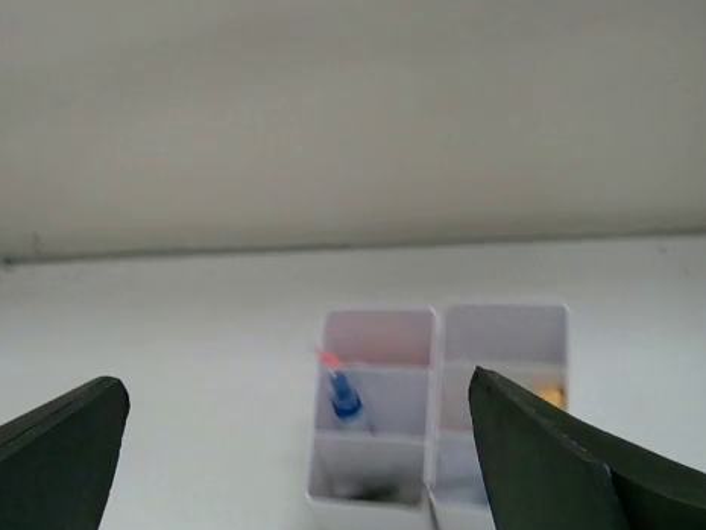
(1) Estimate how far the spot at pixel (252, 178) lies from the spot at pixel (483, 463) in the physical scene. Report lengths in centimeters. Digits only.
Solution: 68.2
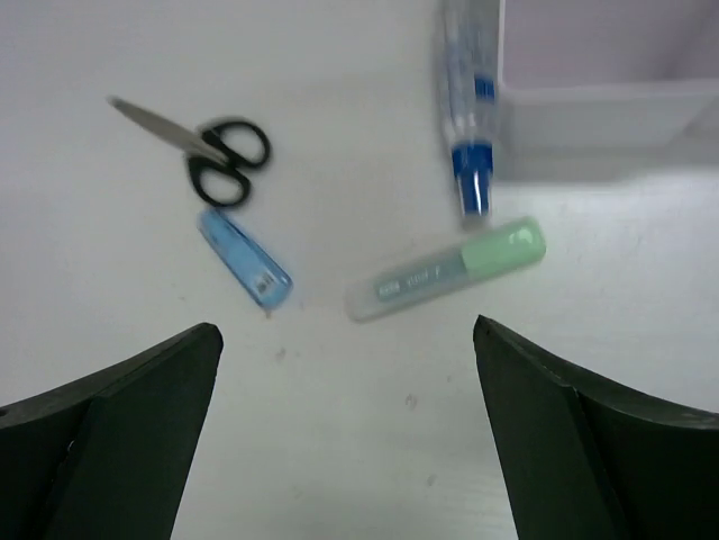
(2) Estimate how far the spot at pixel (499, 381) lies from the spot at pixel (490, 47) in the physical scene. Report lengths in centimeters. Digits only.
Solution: 20.6
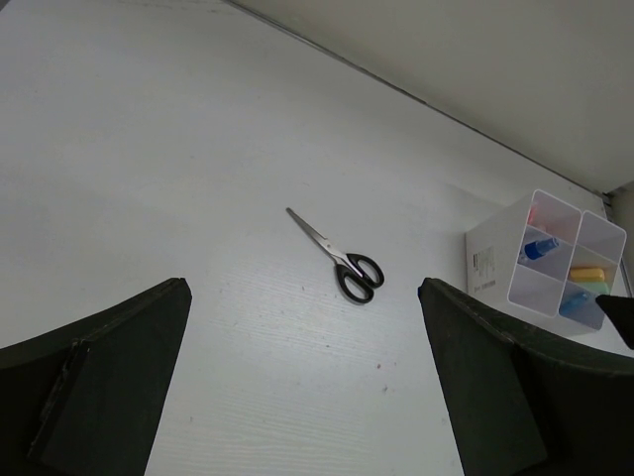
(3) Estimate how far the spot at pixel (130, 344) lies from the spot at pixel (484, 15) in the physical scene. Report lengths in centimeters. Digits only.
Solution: 68.2
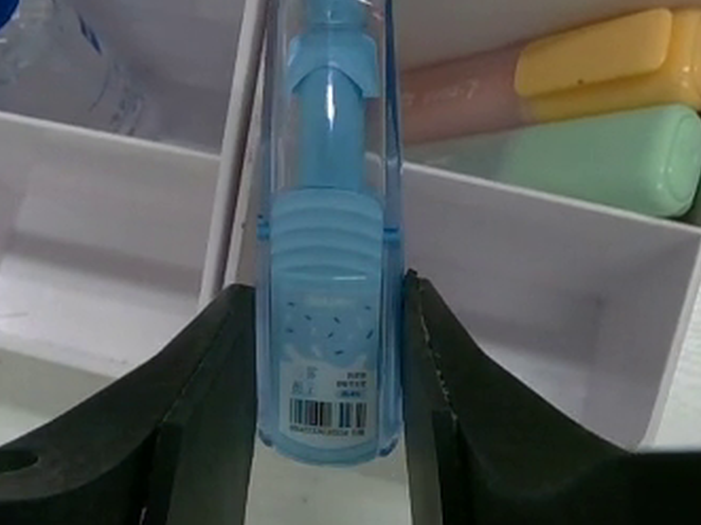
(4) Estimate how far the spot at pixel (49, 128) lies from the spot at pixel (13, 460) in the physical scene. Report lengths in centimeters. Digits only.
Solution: 11.6
